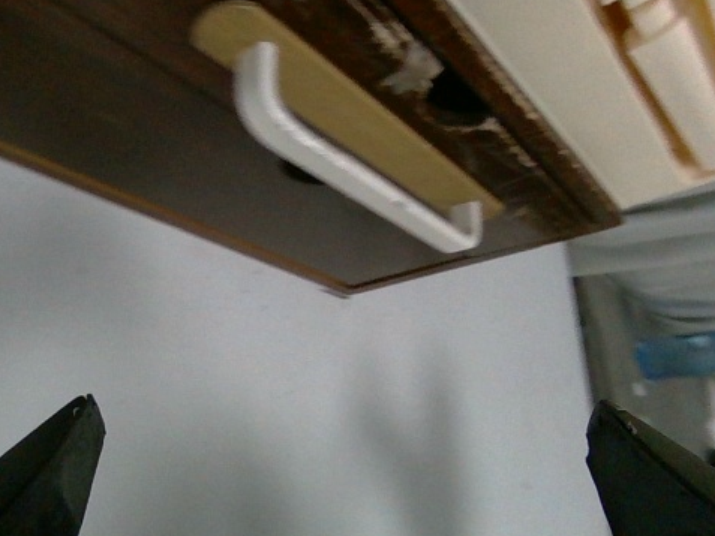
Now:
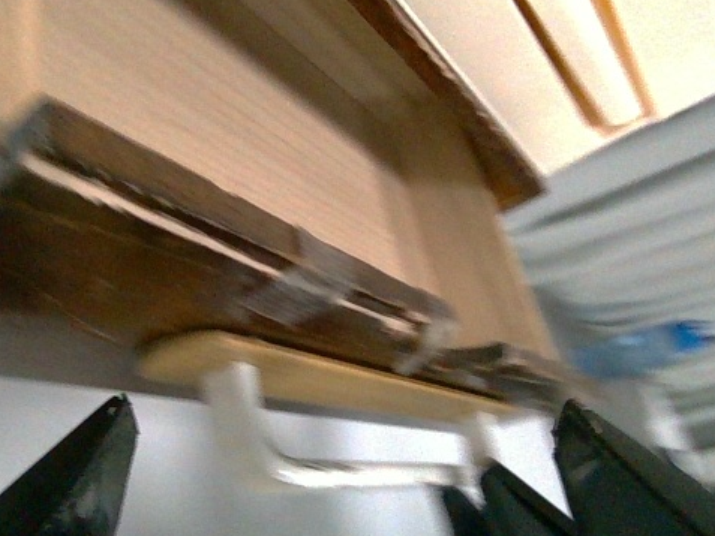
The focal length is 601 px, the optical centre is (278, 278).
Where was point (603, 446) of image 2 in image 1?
on the gripper
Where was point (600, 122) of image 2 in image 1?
[693, 163]
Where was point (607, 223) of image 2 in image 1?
[696, 223]
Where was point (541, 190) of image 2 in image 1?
[620, 223]
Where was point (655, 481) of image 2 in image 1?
on the gripper
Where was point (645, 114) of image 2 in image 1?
out of view
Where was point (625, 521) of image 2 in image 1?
on the gripper
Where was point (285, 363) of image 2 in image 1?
moved
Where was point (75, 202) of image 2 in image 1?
moved
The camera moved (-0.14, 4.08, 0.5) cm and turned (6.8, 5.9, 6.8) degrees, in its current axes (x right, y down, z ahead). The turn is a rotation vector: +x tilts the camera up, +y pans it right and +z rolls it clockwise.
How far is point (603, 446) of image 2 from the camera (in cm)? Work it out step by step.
Same point in image 1: it moves with the camera, so can't triangulate
Estimated depth ≈ 8.5 cm
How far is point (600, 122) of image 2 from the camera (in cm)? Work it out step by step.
Same point in image 1: (693, 163)
Lens distortion: small
Without the rotation = (693, 163) rotated by (-6.8, -5.9, -6.8) degrees = (590, 199)
Disparity in y = 199 − 122 = 77 px
Pixels from centre = 199 − 278 = -79 px
Depth = (focal length × move down − pixels from centre × move ahead) / disparity = (601 × 4.08 − (-79) × 0.5) / 77 = (2452.08 − (-39.5)) / 77 = 2491.58 / 77 = 32.4 cm
